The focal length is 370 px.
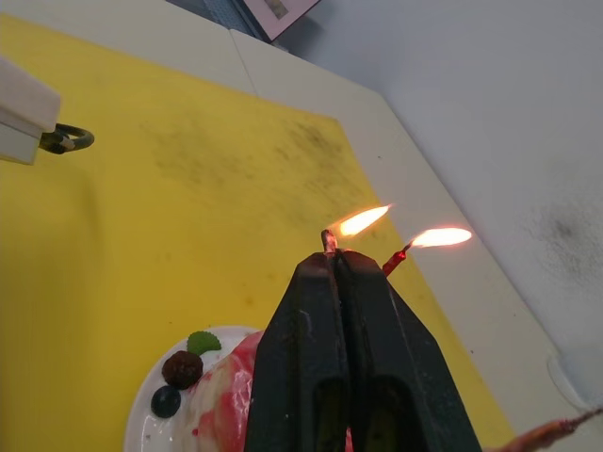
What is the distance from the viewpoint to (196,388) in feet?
0.58

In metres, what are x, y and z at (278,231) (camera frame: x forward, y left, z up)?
(0.329, 0.021, -0.007)

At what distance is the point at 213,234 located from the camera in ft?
0.93

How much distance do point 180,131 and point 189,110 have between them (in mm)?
39

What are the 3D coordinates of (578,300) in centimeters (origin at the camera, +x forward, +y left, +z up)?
(52.7, -40.1, -11.3)

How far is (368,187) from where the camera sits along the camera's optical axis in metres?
0.48

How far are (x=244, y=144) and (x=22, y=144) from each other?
261mm

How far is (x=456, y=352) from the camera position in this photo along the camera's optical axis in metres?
0.37

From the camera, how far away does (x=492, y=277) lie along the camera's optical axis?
0.56 meters

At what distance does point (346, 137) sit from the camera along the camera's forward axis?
53.2 centimetres

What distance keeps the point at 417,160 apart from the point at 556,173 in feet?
0.74

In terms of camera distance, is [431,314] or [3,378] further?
[431,314]

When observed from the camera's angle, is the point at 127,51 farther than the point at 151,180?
Yes

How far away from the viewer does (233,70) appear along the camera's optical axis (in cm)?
50.6

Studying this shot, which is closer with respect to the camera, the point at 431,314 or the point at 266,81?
the point at 431,314

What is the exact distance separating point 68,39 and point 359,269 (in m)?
0.38

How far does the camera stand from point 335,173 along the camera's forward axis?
45.3 cm
